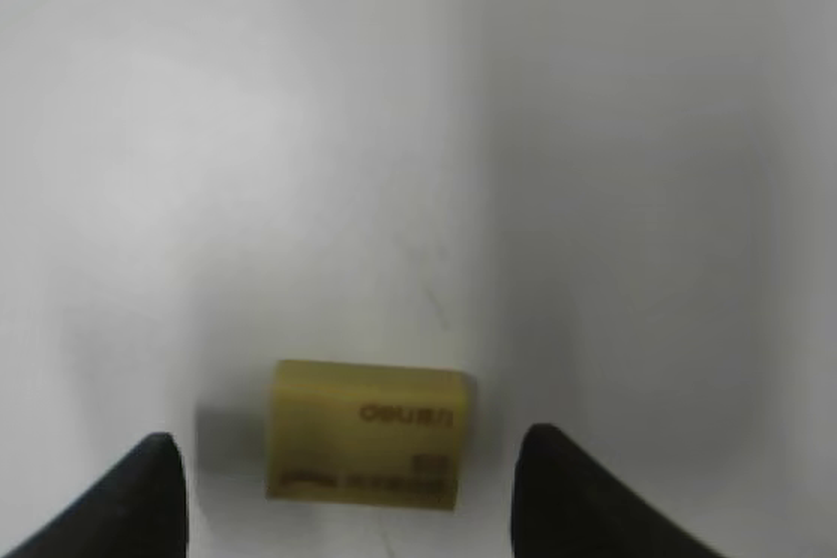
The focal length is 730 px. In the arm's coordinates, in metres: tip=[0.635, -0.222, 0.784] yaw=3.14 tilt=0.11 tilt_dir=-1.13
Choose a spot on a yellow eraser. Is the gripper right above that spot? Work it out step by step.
Yellow eraser: at (362, 434)
Spot straight below the gripper: (353, 486)
Error right in the picture ~ 0.001 m
Error up in the picture ~ 0.012 m
Picture right, in the arm's axes = (cos(yaw), sin(yaw)) = (cos(3.14), sin(3.14)) = (-1.000, 0.002)
Picture up, in the arm's axes = (-sin(yaw), cos(yaw)) = (-0.002, -1.000)
Move = error right * picture right + error up * picture up = 0.001 * (-1.000, 0.002) + 0.012 * (-0.002, -1.000) = (-0.001, -0.012) m
New position = tip + move = (0.635, -0.222) + (-0.001, -0.012) = (0.634, -0.234) m
Distance to move = sqrt((-0.001)**2 + (-0.012)**2) = 0.012 m
Lined up (within 0.02 m)? 0.012 < 0.02, so yes
